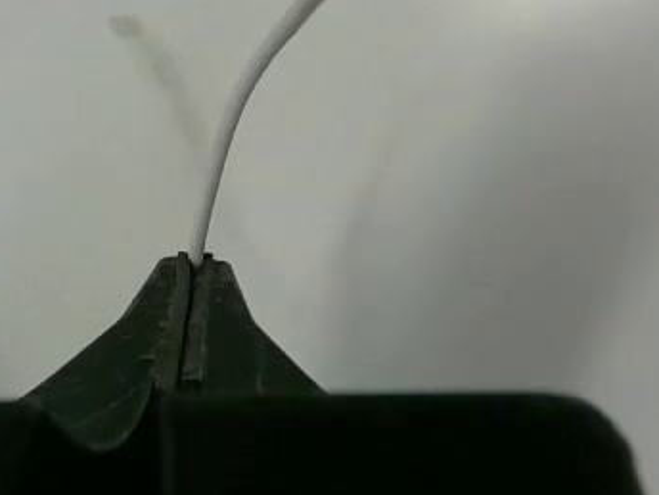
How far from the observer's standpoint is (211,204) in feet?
1.00

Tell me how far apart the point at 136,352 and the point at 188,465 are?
64mm

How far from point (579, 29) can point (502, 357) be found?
11.8 cm

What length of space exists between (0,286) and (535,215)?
241mm

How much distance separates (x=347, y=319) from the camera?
11.83 inches

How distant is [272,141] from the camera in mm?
291

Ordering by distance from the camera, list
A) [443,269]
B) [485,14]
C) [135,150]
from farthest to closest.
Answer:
[135,150] > [443,269] > [485,14]

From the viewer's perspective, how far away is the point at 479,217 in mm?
277

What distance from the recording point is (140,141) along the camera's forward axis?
1.005ft

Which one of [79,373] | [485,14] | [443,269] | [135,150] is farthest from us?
[135,150]

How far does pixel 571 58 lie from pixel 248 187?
126 millimetres

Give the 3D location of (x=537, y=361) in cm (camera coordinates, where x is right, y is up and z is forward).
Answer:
(7.3, -4.0, 28.5)

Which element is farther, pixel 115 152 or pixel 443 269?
pixel 115 152

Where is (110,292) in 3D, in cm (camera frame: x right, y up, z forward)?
(-9.8, -2.0, 32.8)

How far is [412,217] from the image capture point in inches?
11.17

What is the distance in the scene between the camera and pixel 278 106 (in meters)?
0.29

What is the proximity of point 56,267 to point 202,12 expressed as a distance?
0.444 ft

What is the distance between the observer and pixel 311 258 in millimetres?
299

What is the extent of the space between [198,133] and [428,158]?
0.09 m

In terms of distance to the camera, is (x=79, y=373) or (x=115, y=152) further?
(x=115, y=152)

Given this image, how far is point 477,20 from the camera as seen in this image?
26.1 cm

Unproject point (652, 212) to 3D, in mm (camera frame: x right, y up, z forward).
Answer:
(105, 12, 262)
